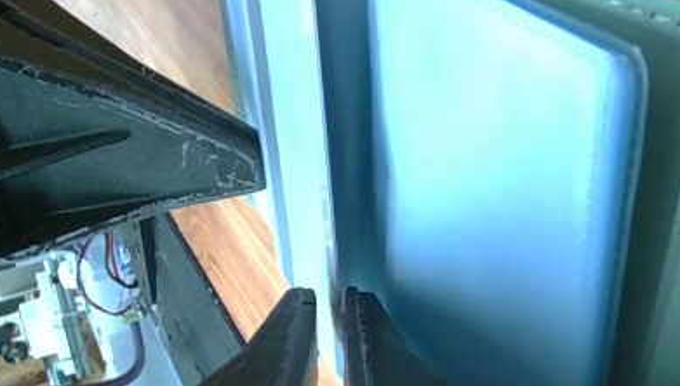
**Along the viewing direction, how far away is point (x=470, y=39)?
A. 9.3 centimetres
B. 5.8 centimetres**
A

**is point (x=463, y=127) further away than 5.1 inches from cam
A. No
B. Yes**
A

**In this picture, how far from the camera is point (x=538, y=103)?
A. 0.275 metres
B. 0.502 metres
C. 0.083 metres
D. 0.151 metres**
C

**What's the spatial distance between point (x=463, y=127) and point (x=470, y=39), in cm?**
1.2 centimetres

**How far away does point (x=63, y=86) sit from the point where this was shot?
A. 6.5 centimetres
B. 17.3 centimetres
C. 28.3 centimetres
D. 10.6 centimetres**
B

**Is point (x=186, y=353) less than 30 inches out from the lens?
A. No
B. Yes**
B

